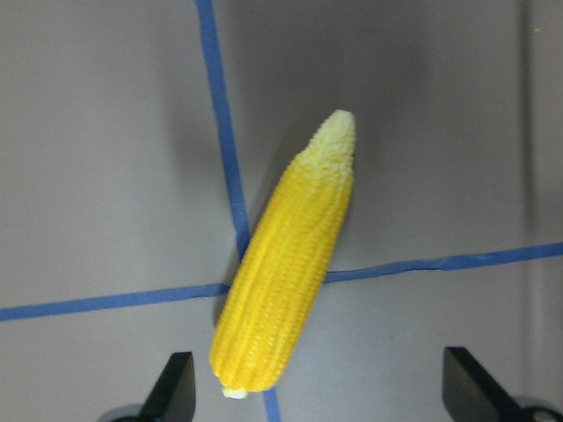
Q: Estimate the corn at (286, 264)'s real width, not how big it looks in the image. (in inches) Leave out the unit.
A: 2.0
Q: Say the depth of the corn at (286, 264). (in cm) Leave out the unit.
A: 23.8
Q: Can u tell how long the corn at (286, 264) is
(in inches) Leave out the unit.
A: 7.6
